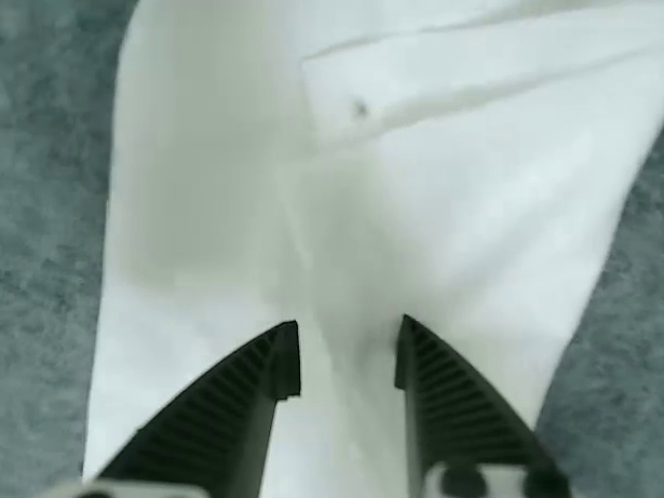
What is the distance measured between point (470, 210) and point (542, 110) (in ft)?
0.10

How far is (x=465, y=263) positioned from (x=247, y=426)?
3.01 inches

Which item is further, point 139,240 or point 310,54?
point 139,240

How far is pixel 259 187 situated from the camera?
14.3 cm

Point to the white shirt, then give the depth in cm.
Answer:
[470,209], 13.5 cm

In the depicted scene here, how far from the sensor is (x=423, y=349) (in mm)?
118

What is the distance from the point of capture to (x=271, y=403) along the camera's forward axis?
0.369ft

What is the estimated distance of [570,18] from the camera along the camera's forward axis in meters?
0.12

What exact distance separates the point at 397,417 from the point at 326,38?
0.11m

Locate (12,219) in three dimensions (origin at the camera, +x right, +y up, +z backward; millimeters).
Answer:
(-104, 9, -158)

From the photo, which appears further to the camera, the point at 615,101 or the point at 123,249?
the point at 123,249

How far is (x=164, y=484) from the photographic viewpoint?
0.08 meters

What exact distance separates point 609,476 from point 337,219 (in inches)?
4.58

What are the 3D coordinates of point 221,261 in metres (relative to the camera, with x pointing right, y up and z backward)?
(-0.034, -0.004, -0.150)

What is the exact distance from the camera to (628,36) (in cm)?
11.6

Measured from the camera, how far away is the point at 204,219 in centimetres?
14.7

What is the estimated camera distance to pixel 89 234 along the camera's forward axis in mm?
156
